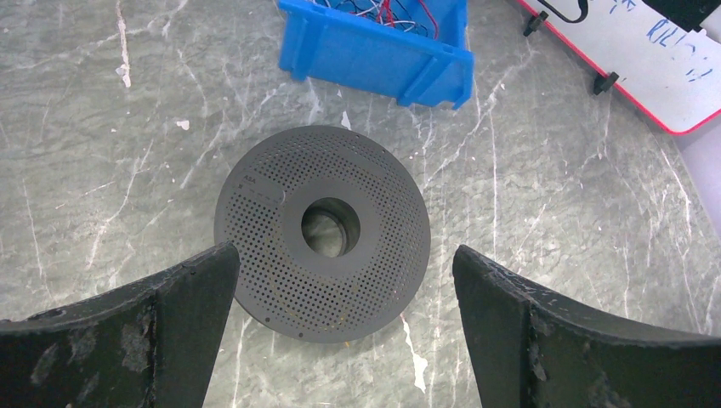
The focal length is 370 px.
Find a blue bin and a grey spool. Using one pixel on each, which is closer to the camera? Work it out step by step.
Blue bin: pixel (356, 53), depth: about 39.8 cm
Grey spool: pixel (324, 297), depth: about 31.3 cm
Comparison: 31.3 < 39.8
Closer: grey spool
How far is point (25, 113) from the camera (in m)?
0.34
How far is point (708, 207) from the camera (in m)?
0.63
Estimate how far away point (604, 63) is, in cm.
58.5
